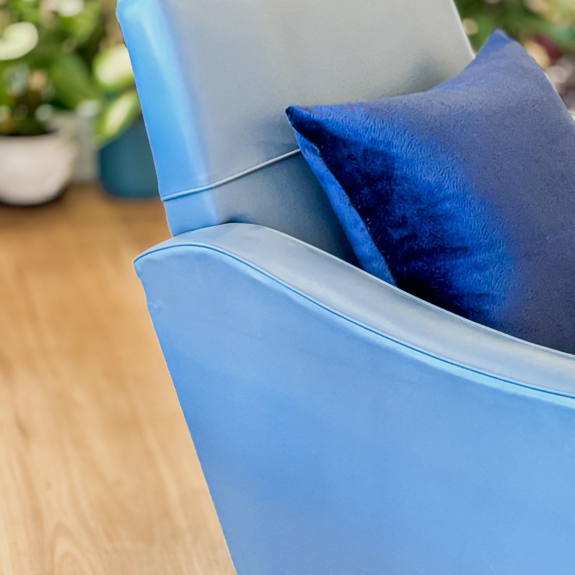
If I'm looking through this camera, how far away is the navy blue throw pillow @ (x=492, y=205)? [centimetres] 206.1 centimetres
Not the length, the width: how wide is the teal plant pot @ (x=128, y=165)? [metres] 0.170 metres
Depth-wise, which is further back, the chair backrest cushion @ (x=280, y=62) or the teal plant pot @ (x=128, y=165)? the teal plant pot
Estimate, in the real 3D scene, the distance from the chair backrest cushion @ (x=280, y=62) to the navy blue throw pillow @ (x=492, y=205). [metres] 0.346 metres
